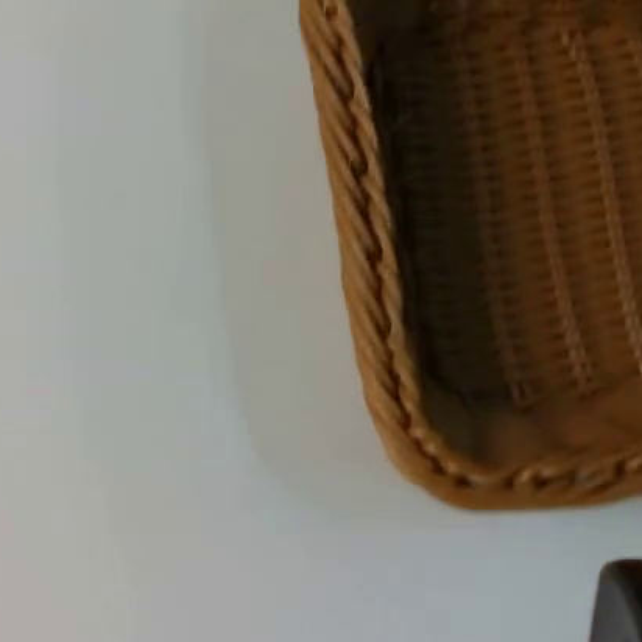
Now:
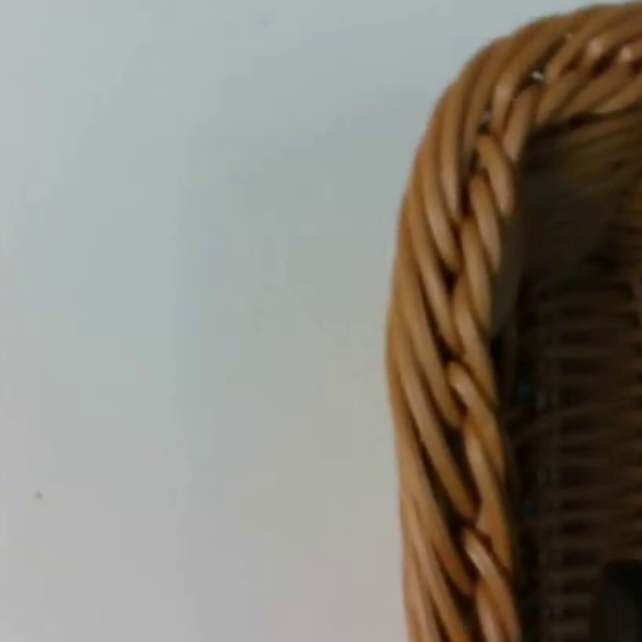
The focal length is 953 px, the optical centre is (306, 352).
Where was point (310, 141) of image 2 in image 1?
[250, 13]
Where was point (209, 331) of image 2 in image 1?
[206, 122]
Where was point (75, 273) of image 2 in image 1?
[124, 96]
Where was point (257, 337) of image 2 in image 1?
[234, 123]
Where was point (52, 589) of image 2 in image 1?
[133, 273]
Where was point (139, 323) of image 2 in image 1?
[164, 121]
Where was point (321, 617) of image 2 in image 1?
[294, 278]
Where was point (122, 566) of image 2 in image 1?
[173, 257]
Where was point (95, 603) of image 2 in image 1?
[160, 279]
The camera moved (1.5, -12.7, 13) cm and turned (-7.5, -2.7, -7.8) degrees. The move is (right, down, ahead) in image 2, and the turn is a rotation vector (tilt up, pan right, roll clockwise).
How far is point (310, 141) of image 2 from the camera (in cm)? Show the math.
Match in image 1: (250, 13)
Lens distortion: small
Corrected for the turn = (250, 13) rotated by (7.5, 2.7, 7.8) degrees = (351, -136)
Shift in y = -136 - 141 = -277 px
Pixels from centre = -136 - 352 = -488 px
Depth = (focal length × move down - pixels from centre × move ahead) / shift = (953 × (-12.7) - (-488) × 13) / (-277) = (-12103.1 - (-6344)) / (-277) = -5759.1 / (-277) = 20.8 cm
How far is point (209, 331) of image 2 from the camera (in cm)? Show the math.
Match in image 1: (206, 122)
Lens distortion: small
Corrected for the turn = (206, 122) rotated by (7.5, 2.7, 7.8) degrees = (290, -23)
Shift in y = -23 - 331 = -354 px
Pixels from centre = -23 - 352 = -375 px
Depth = (focal length × move down - pixels from centre × move ahead) / shift = (953 × (-12.7) - (-375) × 13) / (-354) = (-12103.1 - (-4875)) / (-354) = -7228.1 / (-354) = 20.4 cm
